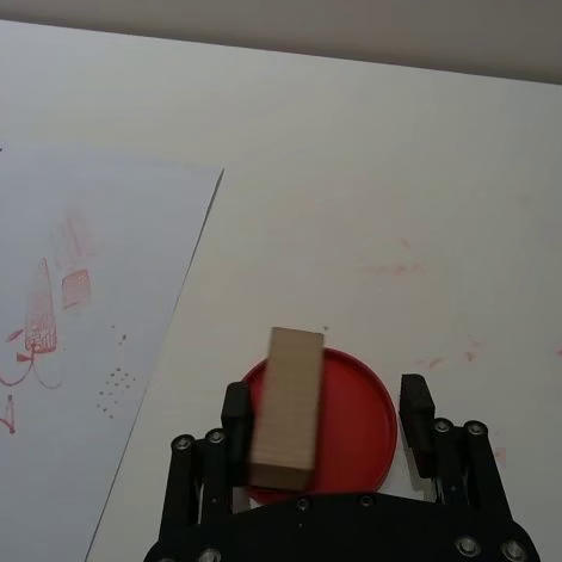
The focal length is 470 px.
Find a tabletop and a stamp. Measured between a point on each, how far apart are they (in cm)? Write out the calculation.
Tabletop: pixel (481, 277), depth: about 22.5 cm
Stamp: pixel (290, 406), depth: about 15.9 cm
Difference in the image plane: about 9.8 cm
Depth difference = 22.5 - 15.9 = 6.6 cm
Total distance = sqrt(difference in the image plane^2 + depth difference^2) = sqrt(9.8^2 + 6.6^2) = 11.8 cm
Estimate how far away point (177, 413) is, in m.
0.188
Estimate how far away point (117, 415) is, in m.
0.186
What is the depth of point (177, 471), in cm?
14.0
